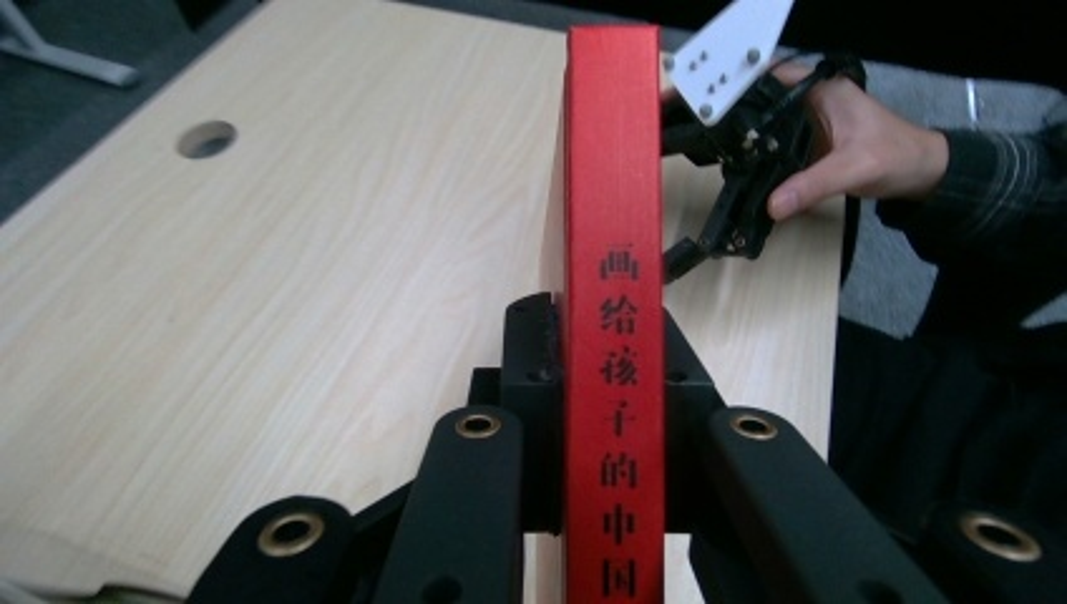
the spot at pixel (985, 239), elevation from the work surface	3 cm.
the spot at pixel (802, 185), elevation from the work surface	9 cm.
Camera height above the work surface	31 cm.
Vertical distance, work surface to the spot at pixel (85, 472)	0 cm.
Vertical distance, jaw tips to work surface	21 cm.
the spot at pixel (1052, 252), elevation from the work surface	3 cm.
